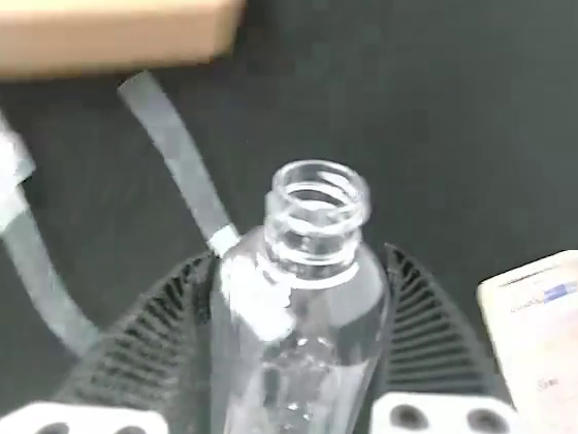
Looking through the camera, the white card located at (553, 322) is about 269 mm away.
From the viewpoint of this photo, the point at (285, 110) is 251 mm away.
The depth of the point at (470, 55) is 280 mm.
